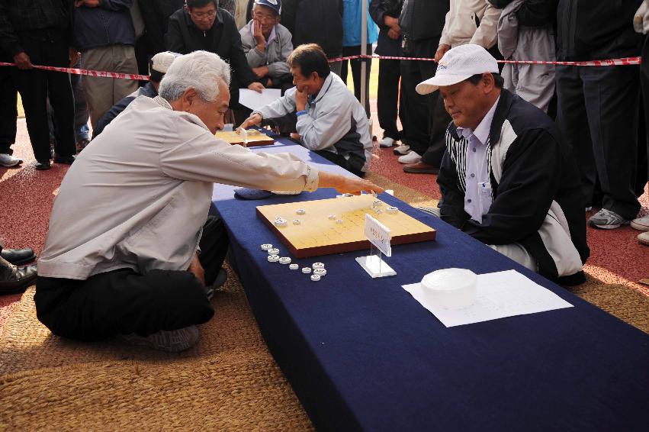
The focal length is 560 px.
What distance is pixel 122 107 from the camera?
9.89ft

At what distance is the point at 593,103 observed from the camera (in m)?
2.97

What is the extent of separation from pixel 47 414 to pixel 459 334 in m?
1.04

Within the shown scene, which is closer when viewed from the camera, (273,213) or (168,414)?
(168,414)

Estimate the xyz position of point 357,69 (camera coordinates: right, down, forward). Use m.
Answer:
(0.33, -1.48, 5.68)

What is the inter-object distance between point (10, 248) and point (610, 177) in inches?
125

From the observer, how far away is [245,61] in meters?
4.59

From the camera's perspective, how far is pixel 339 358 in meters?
1.08

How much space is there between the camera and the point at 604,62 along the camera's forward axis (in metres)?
2.90

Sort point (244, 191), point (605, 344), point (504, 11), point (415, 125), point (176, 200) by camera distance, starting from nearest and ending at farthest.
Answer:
point (605, 344), point (176, 200), point (244, 191), point (504, 11), point (415, 125)

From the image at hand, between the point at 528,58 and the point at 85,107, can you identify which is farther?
the point at 85,107

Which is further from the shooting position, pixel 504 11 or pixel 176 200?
pixel 504 11

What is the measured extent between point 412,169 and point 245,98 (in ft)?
4.67

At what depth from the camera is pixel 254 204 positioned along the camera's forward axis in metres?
2.12

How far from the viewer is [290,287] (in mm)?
1380

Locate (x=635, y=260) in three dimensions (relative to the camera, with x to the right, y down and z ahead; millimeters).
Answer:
(1445, 207, 2604)

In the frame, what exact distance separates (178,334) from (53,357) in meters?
0.37

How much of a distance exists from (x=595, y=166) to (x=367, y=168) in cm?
146

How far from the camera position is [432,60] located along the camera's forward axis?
14.6ft

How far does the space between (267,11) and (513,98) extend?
3.17 metres

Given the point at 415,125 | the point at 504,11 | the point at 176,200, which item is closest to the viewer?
the point at 176,200

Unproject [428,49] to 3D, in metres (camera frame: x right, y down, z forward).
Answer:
(0.84, -1.34, 4.52)

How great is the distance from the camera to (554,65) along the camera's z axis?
3.33 metres
